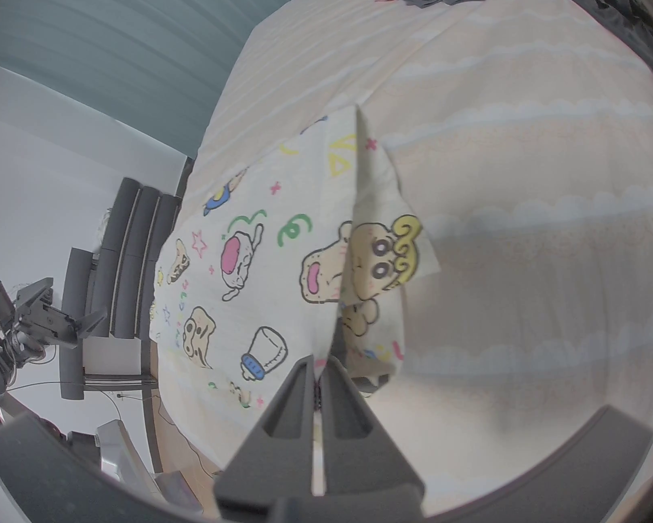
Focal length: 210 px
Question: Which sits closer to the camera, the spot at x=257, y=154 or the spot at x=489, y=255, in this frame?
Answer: The spot at x=489, y=255.

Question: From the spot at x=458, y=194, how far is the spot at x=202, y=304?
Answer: ~188mm.

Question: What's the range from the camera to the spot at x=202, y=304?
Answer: ~135mm.

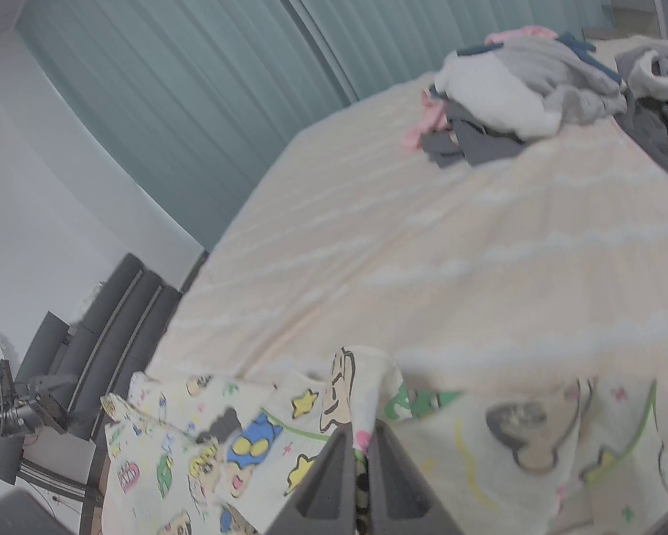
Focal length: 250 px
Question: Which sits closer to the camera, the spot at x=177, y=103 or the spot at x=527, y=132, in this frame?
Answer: The spot at x=527, y=132.

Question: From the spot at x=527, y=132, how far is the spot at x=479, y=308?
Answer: ~237mm.

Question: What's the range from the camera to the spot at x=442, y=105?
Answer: ~327mm.

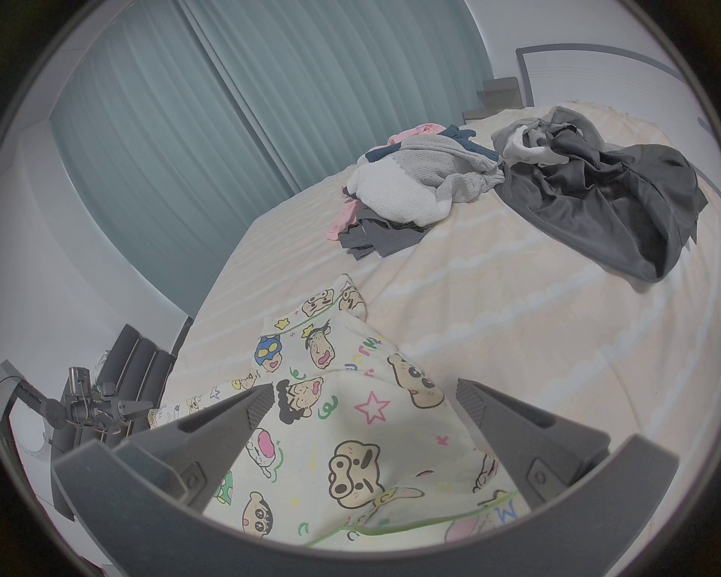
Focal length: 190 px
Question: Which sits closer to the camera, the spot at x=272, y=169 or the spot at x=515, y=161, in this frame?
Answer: The spot at x=515, y=161.

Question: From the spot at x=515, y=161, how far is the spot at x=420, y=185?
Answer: ~246mm.

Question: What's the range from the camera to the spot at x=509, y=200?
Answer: ~239mm.

